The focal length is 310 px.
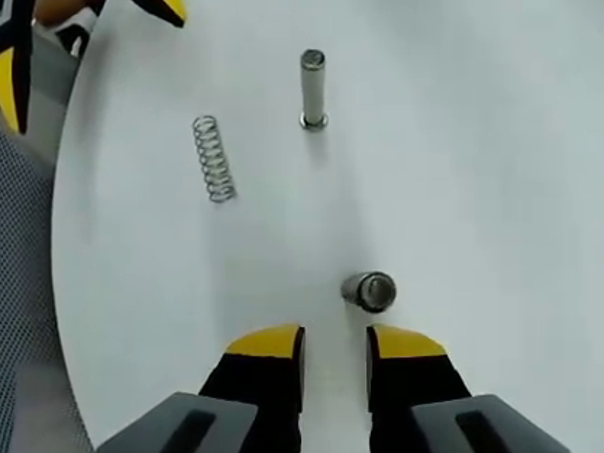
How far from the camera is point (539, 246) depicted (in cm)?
15.6

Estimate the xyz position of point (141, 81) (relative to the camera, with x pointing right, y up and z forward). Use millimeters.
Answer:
(-126, 106, 193)

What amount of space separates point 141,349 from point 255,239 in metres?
0.099

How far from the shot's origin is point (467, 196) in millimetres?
165

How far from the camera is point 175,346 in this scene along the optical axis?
0.155 m

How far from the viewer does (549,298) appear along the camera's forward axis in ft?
0.488

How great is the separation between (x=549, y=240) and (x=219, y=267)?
0.687 ft

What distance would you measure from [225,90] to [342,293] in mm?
148

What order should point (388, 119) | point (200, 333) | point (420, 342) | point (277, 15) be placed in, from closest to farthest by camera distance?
1. point (420, 342)
2. point (200, 333)
3. point (388, 119)
4. point (277, 15)

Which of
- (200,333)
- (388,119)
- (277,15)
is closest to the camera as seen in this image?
(200,333)

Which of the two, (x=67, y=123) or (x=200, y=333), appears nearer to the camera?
(x=200, y=333)

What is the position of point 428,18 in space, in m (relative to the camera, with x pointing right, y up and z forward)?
(0.103, 0.172, 0.196)

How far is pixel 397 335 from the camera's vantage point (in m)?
0.096

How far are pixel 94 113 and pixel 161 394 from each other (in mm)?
206

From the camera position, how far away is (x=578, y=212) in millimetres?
158

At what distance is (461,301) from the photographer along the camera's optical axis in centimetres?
15.3

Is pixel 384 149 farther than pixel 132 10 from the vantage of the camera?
No

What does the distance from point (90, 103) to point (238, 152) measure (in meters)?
0.148

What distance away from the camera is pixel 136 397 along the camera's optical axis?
149mm

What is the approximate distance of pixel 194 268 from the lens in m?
0.164

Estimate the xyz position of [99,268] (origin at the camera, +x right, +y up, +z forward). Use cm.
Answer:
(-13.1, -3.0, 16.6)

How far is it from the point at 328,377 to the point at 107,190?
0.178 m

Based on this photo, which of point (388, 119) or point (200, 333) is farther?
point (388, 119)
